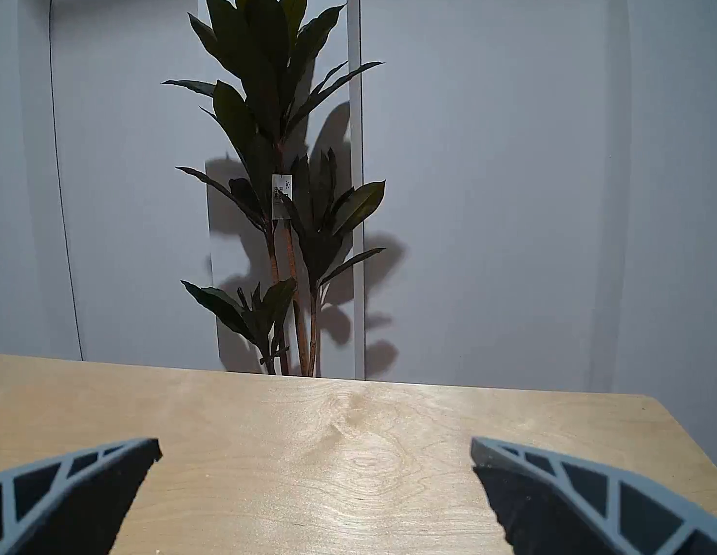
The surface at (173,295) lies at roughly 1.84 meters from the camera.
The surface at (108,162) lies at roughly 1.80 meters from the camera.
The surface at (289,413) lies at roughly 0.47 meters from the camera.
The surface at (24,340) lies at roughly 1.84 meters from the camera.
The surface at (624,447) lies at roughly 0.39 meters from the camera.
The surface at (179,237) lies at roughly 1.79 meters from the camera.
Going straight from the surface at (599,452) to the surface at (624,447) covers 0.03 meters.
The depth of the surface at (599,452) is 0.39 meters.
